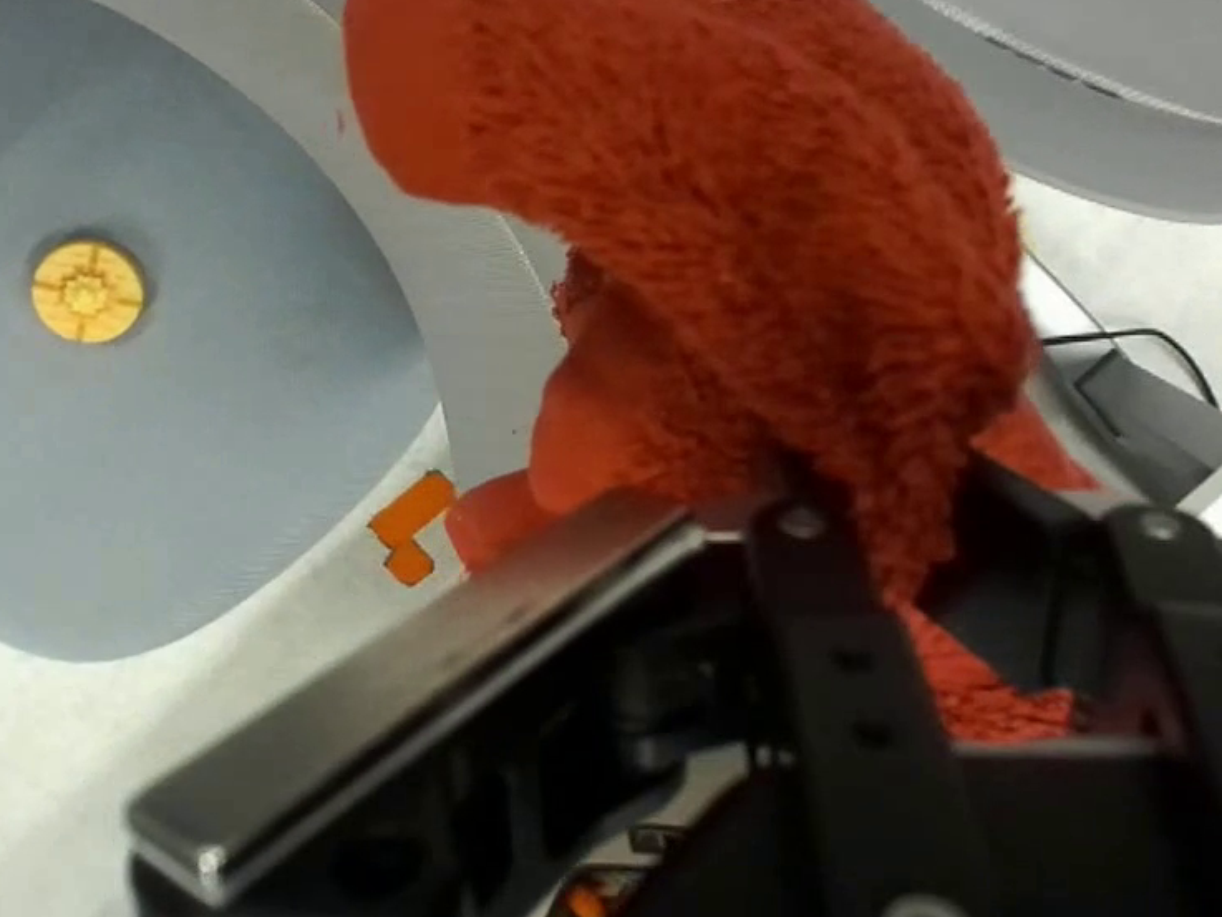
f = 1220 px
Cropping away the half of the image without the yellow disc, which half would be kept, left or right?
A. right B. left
B. left
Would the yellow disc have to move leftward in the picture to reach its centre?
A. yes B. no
B. no
